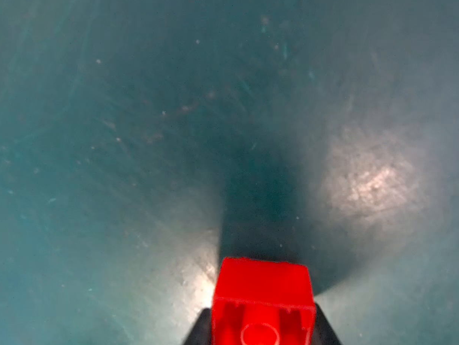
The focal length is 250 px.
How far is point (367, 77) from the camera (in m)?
0.08
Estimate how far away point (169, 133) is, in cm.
8.9
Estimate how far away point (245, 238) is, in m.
0.10
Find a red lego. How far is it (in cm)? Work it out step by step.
Location: (264, 308)
Edges: (211, 314), (313, 327)
Size in pixels = √((313 − 211)² + (327 − 314)²) = 103 px
Actual size ≈ 3.3 cm
Depth = focal length × actual size ÷ size in pixels = 250 × 3.3 ÷ 103 = 8.0 cm
